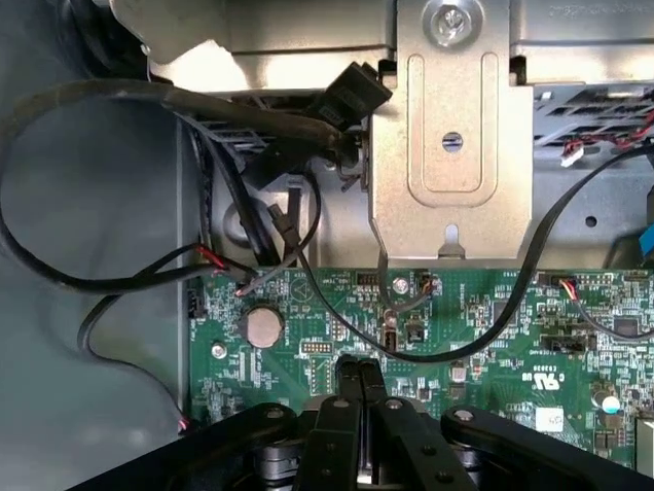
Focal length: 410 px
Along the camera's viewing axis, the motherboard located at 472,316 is 204 millimeters out.
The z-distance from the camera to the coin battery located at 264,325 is 206 millimeters.
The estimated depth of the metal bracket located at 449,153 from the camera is 123 millimeters.
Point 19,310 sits 107 millimeters from the camera.
